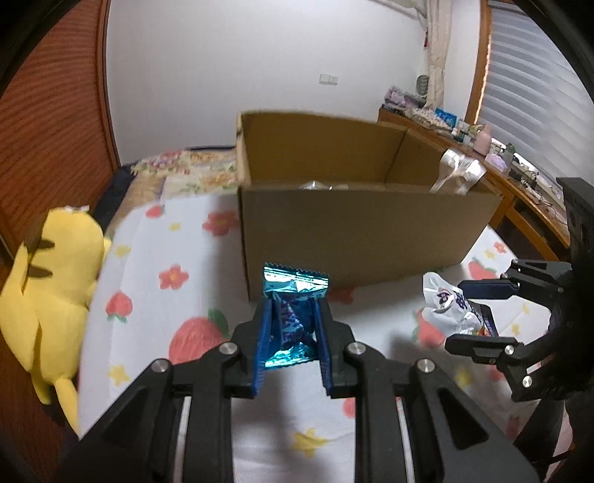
Say which is more distant from the camera: the point at (134, 310) or the point at (229, 248).
point at (229, 248)

Say which is more distant from the camera: the point at (204, 166) or the point at (317, 414).
point at (204, 166)

Say which is more distant from the camera: the point at (208, 379) or the point at (391, 216).
point at (391, 216)

dist the point at (391, 216) to the point at (229, 248)? Give it in cm. Digits only.
17.9

What's the depth to the point at (224, 148)? Give it in cm. Digits only.
116.8

How far are the point at (317, 414) and the point at (224, 148) from each other? Give it in cm. Digits only.
130.5

Estimate, in the real 3D scene, the distance from the point at (204, 166) to the point at (134, 310). Give it in cm. Digits only.
97.1

